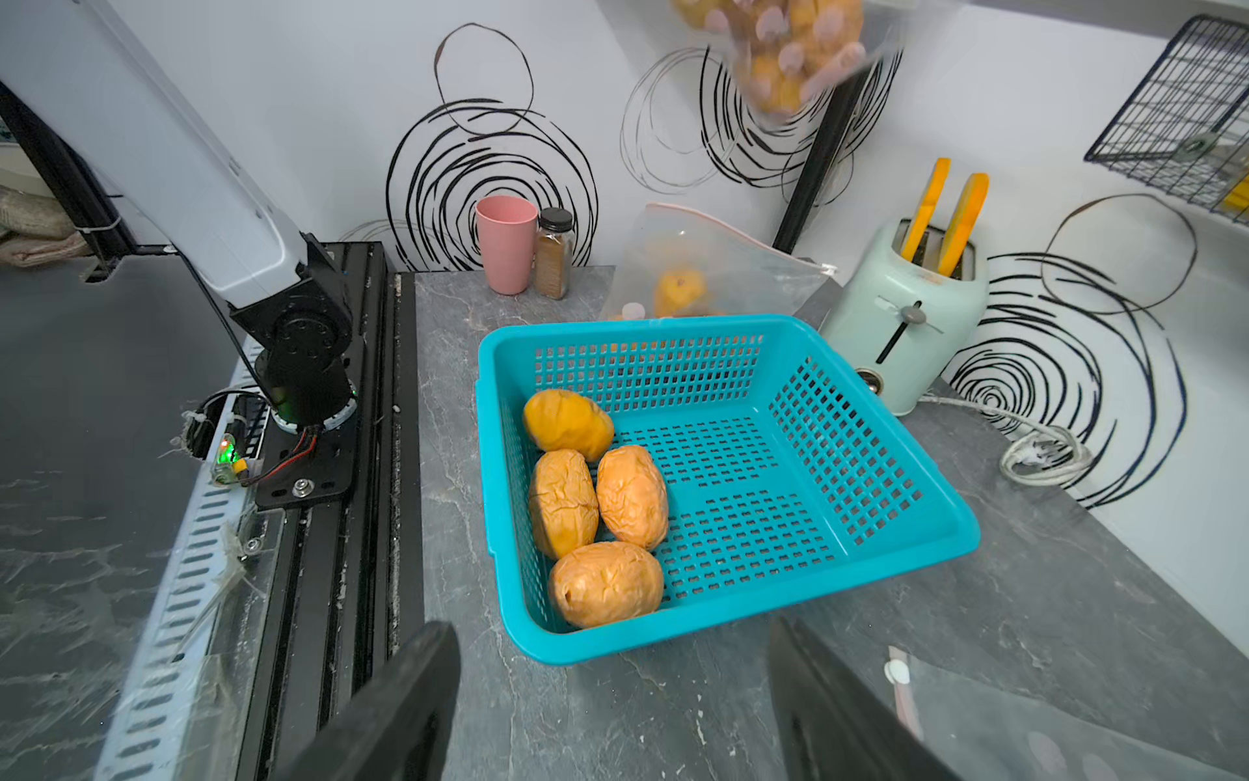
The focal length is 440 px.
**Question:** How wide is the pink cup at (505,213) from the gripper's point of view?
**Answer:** About 7.1 centimetres.

